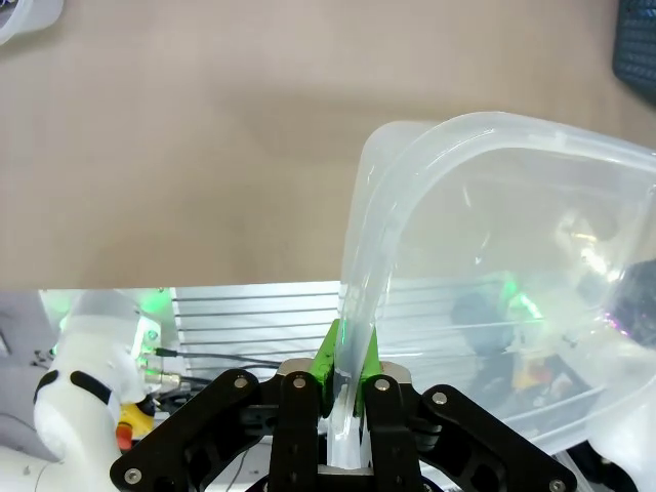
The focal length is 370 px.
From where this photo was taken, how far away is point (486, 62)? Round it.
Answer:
about 33 centimetres
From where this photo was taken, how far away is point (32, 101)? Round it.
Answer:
about 26 centimetres
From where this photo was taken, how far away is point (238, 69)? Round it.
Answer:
about 29 centimetres
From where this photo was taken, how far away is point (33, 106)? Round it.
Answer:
about 26 centimetres
